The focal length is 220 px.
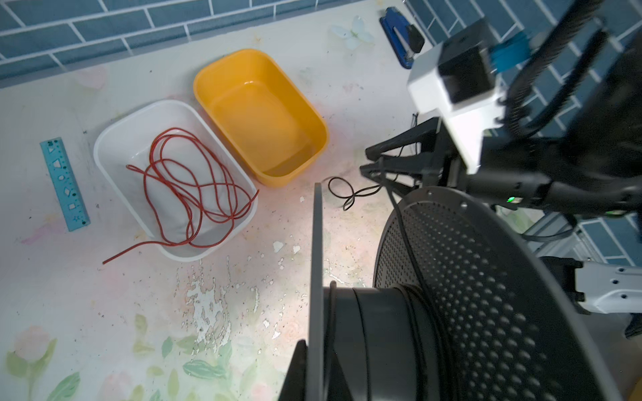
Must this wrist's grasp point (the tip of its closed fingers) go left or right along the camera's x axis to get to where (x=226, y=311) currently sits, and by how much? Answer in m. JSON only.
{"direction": "left", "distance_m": 0.144}

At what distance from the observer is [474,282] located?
0.089 meters

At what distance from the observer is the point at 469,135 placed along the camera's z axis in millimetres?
169

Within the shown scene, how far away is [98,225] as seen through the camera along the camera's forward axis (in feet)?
1.232

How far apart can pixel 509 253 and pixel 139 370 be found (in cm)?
46.9

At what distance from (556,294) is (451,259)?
0.040 meters

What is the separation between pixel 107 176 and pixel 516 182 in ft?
1.629

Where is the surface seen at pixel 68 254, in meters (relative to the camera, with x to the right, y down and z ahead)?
(-0.390, 0.051, 0.358)

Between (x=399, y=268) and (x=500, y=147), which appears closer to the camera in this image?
(x=399, y=268)

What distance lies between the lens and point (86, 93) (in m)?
0.421

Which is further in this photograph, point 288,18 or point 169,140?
point 288,18

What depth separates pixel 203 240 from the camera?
393 millimetres

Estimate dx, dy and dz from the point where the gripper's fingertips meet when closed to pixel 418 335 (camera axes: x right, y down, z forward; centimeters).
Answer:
(5.2, 0.1, 1.3)

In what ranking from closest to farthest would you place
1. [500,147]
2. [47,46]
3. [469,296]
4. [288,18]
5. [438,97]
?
[469,296]
[438,97]
[500,147]
[47,46]
[288,18]

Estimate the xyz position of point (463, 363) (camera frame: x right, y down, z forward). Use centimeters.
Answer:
(6.2, 5.5, 9.2)

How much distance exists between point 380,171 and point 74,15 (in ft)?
1.926

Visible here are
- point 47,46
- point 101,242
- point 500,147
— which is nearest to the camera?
point 500,147

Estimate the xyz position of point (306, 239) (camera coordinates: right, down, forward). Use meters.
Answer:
(-0.012, 0.037, 0.436)

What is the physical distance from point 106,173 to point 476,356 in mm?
460

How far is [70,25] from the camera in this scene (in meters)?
0.404

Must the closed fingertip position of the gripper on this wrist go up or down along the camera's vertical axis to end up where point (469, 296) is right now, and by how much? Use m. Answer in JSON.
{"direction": "up", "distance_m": 0.021}

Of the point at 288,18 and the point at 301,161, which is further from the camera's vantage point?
the point at 288,18

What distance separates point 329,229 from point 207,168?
259 millimetres

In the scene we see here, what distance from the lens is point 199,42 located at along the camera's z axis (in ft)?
1.612

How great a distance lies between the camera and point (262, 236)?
421mm

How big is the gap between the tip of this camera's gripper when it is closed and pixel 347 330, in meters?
0.024

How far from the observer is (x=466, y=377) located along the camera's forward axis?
90 mm
